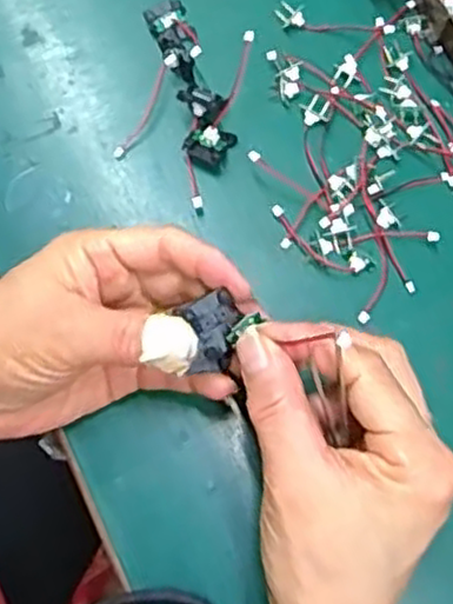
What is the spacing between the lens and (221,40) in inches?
16.14

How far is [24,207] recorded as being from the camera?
39.0 cm

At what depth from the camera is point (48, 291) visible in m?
0.321

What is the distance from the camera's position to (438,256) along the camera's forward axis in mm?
379

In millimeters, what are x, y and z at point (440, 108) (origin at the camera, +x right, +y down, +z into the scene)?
(111, -100, 397)

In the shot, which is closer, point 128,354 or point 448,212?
point 128,354

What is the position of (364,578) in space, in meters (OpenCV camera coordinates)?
(0.046, 0.089, 0.273)

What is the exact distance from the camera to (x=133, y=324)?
31.0 centimetres

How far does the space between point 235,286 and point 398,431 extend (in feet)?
0.271

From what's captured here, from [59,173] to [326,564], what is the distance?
0.734 feet

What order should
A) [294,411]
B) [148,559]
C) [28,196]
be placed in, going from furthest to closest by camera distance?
[28,196]
[148,559]
[294,411]

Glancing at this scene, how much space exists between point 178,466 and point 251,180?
0.138m

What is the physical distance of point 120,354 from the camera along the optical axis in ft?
1.013

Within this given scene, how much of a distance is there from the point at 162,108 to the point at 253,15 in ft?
0.238

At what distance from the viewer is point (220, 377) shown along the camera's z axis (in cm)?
32.4

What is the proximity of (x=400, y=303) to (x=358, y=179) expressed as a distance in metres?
0.064

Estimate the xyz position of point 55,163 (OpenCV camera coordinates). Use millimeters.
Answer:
(-85, -70, 396)

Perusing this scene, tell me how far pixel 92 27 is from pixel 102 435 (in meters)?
0.211

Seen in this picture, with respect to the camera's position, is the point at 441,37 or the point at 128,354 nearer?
the point at 128,354

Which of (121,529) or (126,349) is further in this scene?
(121,529)

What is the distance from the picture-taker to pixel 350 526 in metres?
0.273

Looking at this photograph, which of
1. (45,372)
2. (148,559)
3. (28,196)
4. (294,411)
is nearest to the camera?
(294,411)

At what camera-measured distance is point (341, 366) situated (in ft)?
0.928
